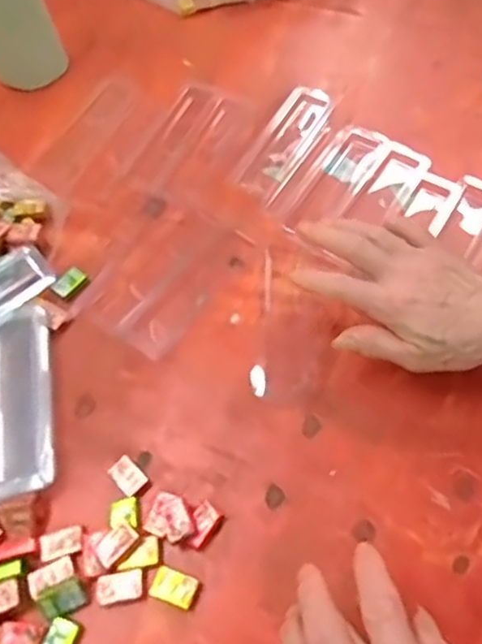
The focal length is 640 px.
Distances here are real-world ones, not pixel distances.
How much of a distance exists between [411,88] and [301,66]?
0.12 metres

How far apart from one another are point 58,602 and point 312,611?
0.17 metres

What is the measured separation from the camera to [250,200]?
1.842 ft

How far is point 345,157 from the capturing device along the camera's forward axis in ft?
1.86

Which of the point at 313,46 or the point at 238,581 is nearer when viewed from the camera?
the point at 238,581

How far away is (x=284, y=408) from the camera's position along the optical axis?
0.47m

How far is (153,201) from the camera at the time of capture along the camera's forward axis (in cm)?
57.3

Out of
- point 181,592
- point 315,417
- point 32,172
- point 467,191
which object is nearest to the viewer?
point 181,592

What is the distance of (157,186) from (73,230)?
0.265ft

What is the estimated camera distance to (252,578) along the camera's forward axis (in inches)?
16.82

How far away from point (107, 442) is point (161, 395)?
48 millimetres

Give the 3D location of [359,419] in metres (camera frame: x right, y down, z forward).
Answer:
(0.085, 0.068, 0.459)

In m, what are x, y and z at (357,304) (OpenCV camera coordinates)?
(0.079, -0.012, 0.428)

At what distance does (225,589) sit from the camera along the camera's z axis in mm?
427

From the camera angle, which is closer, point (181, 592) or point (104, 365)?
point (181, 592)

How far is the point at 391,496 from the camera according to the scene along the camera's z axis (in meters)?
0.43

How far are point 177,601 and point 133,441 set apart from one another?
0.11 m

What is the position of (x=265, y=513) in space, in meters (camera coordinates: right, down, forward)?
(0.019, 0.124, 0.444)

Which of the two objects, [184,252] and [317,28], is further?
[317,28]

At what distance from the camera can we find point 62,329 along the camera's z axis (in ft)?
1.74

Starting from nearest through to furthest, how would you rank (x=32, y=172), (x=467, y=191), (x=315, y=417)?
(x=315, y=417) → (x=467, y=191) → (x=32, y=172)

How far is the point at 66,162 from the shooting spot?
608 millimetres

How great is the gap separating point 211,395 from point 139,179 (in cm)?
22.1
